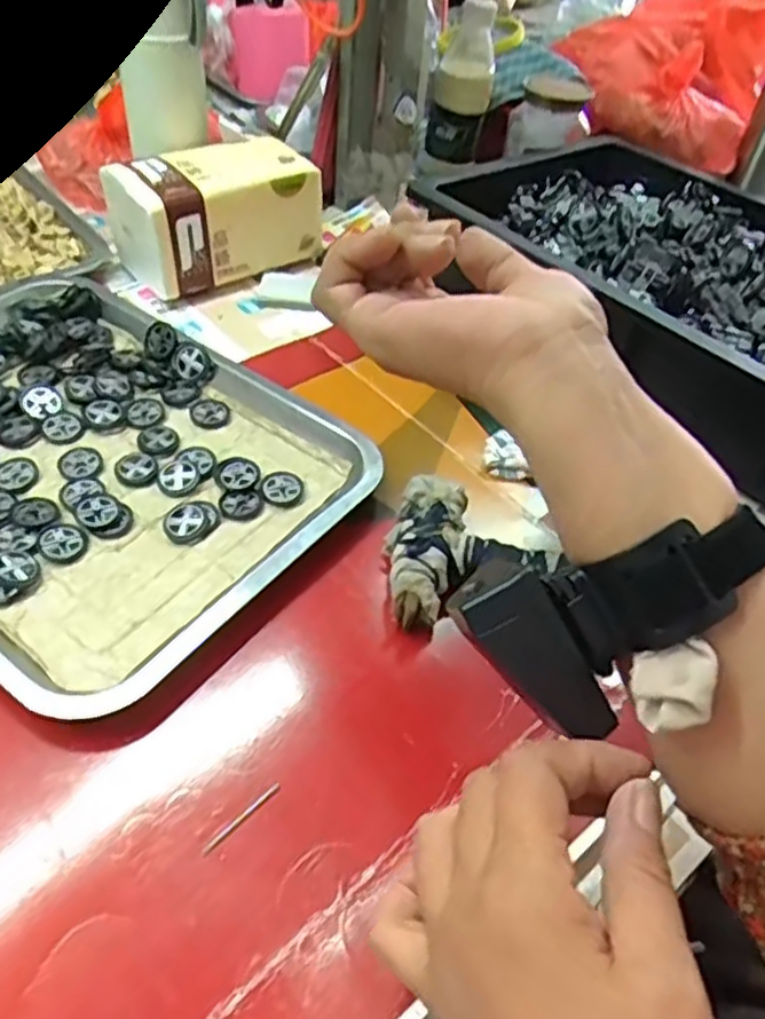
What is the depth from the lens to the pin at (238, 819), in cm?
35.8
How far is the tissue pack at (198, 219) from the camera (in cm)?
64.6
